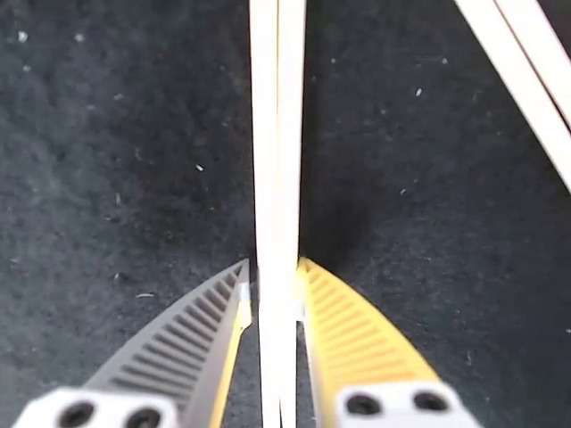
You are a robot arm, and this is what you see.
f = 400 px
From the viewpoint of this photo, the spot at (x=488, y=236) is 4.2in away.
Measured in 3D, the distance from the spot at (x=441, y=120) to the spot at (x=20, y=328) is 5.4in.
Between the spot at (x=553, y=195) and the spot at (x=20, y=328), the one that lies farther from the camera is the spot at (x=20, y=328).
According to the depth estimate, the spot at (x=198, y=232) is 4.4in from the camera.
